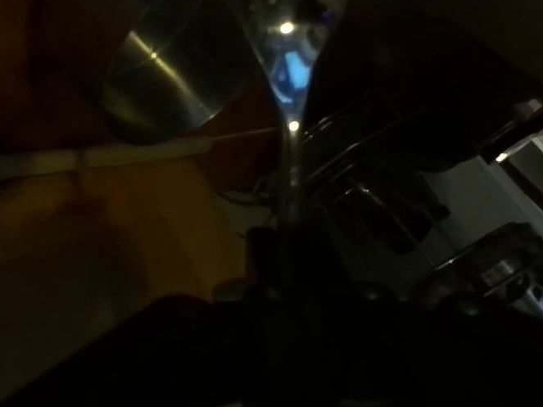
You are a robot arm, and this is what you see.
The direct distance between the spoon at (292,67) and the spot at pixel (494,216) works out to 0.619m.
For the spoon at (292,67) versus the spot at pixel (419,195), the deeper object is the spot at pixel (419,195).
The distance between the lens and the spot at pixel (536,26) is 0.262m.
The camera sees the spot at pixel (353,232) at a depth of 0.583m.
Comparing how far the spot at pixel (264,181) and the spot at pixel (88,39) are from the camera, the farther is the spot at pixel (264,181).
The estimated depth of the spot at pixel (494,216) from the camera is 0.713m.
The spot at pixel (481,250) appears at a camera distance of 0.423m.
